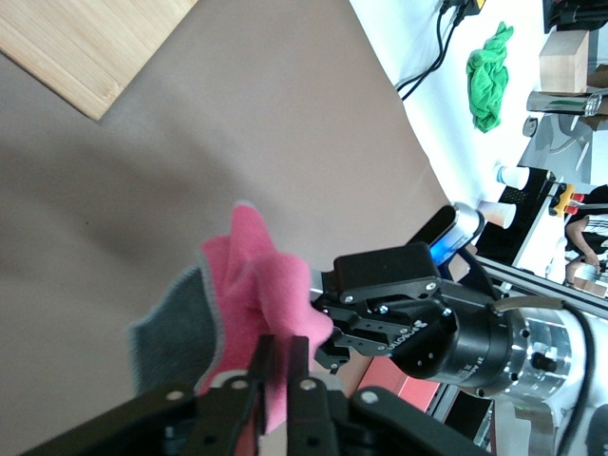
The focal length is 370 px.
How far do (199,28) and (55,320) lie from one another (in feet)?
1.133

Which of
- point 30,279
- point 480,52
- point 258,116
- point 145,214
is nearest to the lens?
point 30,279

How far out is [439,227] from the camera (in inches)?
10.72

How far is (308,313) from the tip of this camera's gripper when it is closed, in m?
0.028

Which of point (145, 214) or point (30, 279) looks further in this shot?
point (145, 214)

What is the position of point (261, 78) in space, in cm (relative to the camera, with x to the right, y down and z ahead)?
(-5.8, -19.6, 46.7)

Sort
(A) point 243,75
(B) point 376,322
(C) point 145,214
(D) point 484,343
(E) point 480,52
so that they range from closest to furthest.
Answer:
(B) point 376,322 → (D) point 484,343 → (C) point 145,214 → (A) point 243,75 → (E) point 480,52

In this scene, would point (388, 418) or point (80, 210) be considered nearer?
point (388, 418)

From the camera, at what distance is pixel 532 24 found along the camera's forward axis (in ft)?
3.301

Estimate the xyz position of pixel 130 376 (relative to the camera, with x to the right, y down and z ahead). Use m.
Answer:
(-0.223, 0.183, 0.462)

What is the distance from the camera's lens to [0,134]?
0.308 meters

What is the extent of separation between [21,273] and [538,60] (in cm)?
138.7

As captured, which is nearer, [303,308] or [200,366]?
[303,308]

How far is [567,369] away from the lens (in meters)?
0.257

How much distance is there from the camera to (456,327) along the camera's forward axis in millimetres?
246

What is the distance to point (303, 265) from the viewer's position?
0.567 ft

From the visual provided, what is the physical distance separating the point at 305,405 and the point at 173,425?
0.127 ft

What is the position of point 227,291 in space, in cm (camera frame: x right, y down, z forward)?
(-4.0, 3.0, 18.5)

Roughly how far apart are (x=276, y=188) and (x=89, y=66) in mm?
273

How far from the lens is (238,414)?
0.316ft

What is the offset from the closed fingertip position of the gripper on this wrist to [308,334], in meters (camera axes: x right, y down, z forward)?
(0.011, -0.016, 0.002)

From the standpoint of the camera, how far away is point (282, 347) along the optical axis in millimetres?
155

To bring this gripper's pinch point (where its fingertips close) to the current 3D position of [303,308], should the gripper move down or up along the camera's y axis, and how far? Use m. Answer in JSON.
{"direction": "up", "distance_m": 0.028}

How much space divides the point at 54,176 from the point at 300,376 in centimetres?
33.7

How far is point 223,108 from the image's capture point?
0.444 meters

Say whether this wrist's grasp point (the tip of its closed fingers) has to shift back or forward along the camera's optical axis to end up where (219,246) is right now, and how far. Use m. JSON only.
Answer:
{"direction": "forward", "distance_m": 0.048}

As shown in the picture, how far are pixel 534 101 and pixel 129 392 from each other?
4.473 feet
